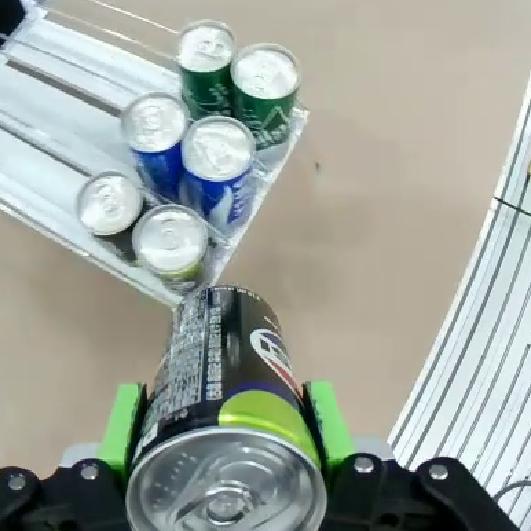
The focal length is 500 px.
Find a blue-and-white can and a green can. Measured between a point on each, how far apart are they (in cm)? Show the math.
Blue-and-white can: at (218, 145), depth ≈ 35.0 cm
Green can: at (205, 50), depth ≈ 37.0 cm
Gap in the image plane ≈ 8.3 cm
Depth gap = 37.0 − 35.0 = 2.0 cm
Total distance = √(gap in the image plane² + depth gap²) = √(8.3² + 2.0²) = 8.5 cm
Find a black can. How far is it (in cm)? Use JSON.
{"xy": [227, 462], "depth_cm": 10.5}
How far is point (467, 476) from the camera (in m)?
0.094
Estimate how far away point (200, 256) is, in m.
0.352
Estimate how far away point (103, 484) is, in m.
0.098
